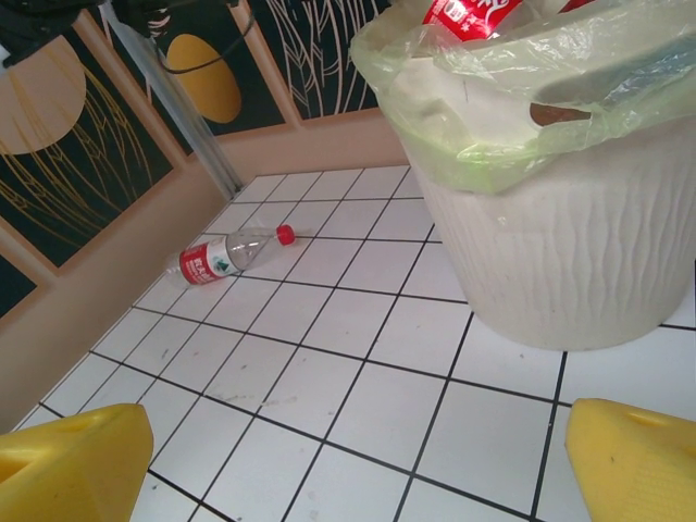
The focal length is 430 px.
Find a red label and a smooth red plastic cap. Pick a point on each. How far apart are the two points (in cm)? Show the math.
Red label: pixel (197, 271), depth ≈ 69.6 cm
Smooth red plastic cap: pixel (286, 234), depth ≈ 68.2 cm
Offset in the image plane ≈ 15.8 cm
Depth offset = 69.6 − 68.2 = 1.4 cm
Straight-line distance = √(offset in the image plane² + depth offset²) = √(15.8² + 1.4²) = 15.9 cm
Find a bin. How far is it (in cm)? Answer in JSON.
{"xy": [569, 233], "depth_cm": 29.8}
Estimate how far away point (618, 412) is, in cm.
8.0
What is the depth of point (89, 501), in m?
0.073
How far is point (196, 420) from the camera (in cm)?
51.9
